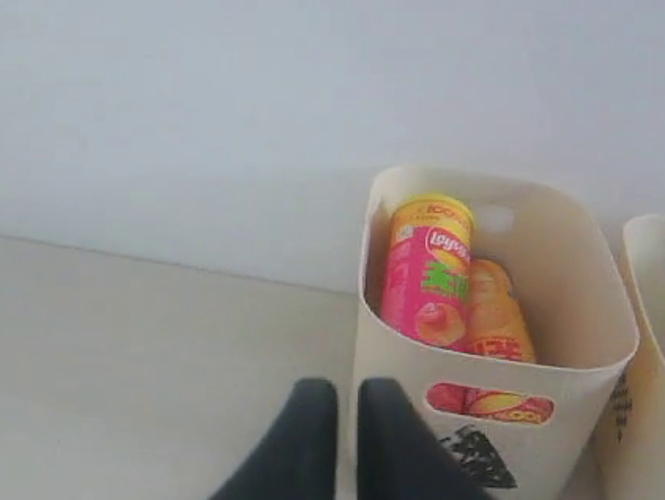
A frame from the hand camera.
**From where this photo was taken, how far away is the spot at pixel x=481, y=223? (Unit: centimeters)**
I'd estimate 67.8 cm.

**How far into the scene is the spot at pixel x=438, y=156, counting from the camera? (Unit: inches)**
25.5 in, roughly.

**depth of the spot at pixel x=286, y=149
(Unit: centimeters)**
Roughly 66.1 cm from the viewpoint.

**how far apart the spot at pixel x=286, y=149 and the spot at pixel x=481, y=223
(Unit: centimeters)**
They're about 18.2 cm apart.

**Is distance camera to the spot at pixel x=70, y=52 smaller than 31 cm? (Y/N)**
N.

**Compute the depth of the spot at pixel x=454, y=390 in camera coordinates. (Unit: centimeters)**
I'd estimate 49.1 cm.

